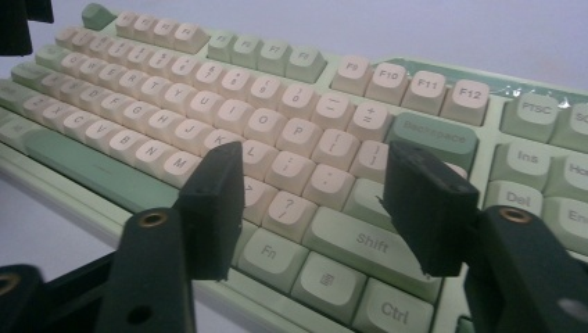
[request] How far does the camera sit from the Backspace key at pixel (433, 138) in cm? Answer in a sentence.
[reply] Looking through the camera, the Backspace key at pixel (433, 138) is about 12.9 centimetres away.
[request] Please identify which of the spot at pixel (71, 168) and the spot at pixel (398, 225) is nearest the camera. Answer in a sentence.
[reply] Between the spot at pixel (71, 168) and the spot at pixel (398, 225), the one more in the foreground is the spot at pixel (398, 225).
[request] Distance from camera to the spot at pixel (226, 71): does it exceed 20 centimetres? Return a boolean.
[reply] false
